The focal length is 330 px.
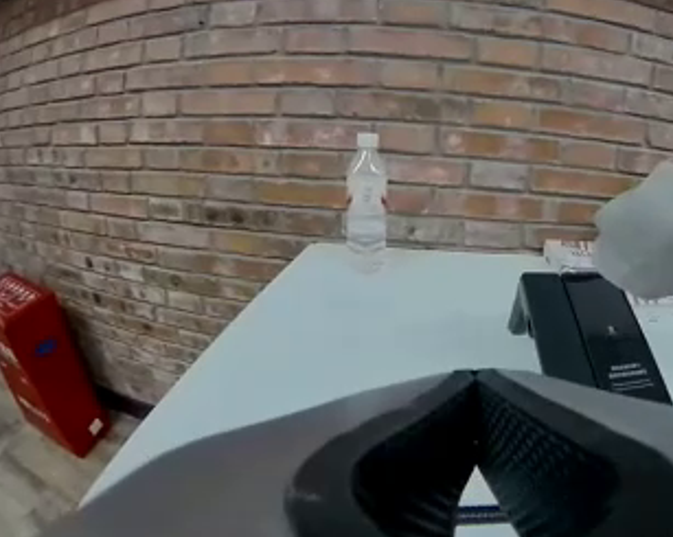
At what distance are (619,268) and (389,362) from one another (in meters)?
0.257

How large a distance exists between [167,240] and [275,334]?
546mm

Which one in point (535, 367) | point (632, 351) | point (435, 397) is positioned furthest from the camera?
point (535, 367)

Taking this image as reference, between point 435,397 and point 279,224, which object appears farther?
point 279,224

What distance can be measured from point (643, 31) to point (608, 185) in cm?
32.7

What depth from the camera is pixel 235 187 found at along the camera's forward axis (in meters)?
0.722

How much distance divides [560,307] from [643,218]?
0.145m

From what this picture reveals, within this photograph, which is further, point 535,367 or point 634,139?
point 634,139

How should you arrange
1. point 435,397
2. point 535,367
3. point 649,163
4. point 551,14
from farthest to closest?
point 649,163 → point 551,14 → point 535,367 → point 435,397

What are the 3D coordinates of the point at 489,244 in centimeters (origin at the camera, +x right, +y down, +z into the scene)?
(29.6, -4.2, 60.3)

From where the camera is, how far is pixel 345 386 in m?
0.344

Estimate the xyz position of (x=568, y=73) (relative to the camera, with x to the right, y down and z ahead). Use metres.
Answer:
(0.394, -0.352, 0.423)

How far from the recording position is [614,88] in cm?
40.0

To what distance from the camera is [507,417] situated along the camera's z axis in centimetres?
8.5

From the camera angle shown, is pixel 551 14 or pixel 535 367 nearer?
pixel 535 367

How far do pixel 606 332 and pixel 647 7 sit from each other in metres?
0.639

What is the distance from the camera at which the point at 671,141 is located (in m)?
0.392

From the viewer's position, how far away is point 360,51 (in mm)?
534

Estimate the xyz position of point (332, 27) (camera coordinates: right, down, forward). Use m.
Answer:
(-0.039, -0.435, 0.533)

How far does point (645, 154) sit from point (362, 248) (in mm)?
585

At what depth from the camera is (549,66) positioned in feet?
1.418

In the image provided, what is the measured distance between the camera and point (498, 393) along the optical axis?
9.3cm

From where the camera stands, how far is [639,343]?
229 mm
